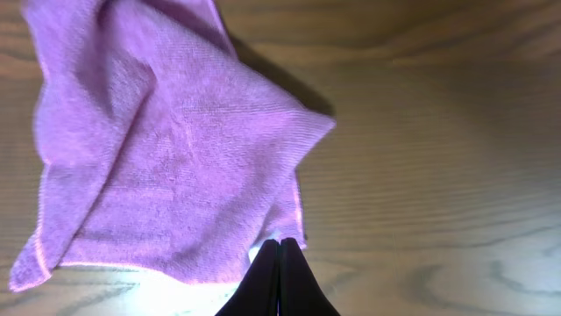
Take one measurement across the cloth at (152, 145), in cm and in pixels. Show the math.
True span ≈ 21.7 cm
Edge pixels: (37, 145), (312, 145)
Apparent span = 312 − 37 = 275 px
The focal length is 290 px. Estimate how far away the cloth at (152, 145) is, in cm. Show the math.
Distance from the camera = focal length × true span / apparent span = 290 × 21.7 / 275 = 22.9 cm
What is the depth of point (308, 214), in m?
0.25
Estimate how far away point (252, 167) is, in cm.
21.7
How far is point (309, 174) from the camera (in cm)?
24.5
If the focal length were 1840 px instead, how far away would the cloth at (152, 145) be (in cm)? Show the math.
Distance from the camera = focal length × true span / apparent span = 1840 × 21.7 / 275 = 145.2 cm
